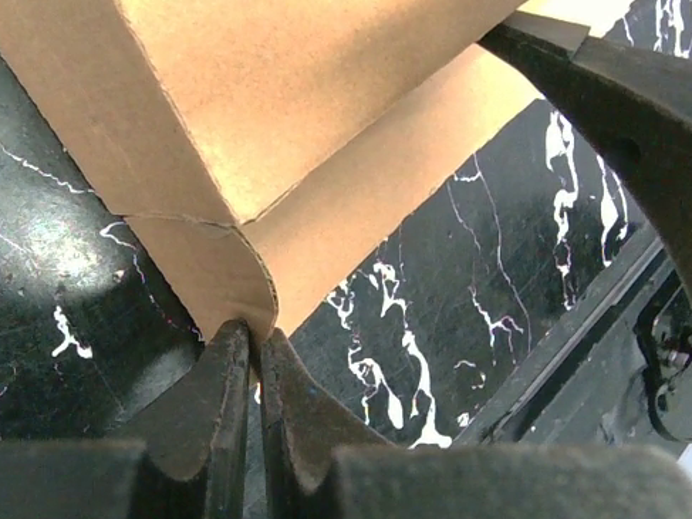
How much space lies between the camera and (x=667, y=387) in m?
0.37

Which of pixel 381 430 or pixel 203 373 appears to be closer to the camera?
pixel 203 373

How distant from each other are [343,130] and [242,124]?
2.3cm

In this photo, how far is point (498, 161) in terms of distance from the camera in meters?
0.26

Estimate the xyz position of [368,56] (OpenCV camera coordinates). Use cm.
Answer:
(0.4, -3.9, 12.0)

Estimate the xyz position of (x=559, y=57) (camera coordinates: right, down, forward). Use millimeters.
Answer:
(47, -46, 146)

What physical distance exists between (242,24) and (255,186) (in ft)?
0.09

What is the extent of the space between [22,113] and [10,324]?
5.0cm

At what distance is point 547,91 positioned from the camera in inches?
5.97

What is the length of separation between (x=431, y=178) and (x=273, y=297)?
108 mm

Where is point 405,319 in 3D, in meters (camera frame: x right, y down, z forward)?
(0.021, 0.022, 0.229)

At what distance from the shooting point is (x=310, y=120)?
0.11 metres

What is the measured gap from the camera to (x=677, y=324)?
379 mm

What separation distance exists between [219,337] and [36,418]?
0.06m

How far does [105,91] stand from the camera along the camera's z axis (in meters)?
0.10

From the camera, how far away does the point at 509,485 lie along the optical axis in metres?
0.03

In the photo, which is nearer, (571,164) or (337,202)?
(337,202)

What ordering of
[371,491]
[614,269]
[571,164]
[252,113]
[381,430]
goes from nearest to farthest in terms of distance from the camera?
[371,491] < [252,113] < [381,430] < [571,164] < [614,269]

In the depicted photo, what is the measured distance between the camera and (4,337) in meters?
0.14

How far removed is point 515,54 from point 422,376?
0.415 feet

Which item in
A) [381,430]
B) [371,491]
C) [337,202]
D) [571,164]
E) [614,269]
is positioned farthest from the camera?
[614,269]

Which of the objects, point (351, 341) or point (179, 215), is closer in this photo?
point (179, 215)

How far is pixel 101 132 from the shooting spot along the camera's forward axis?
117 mm
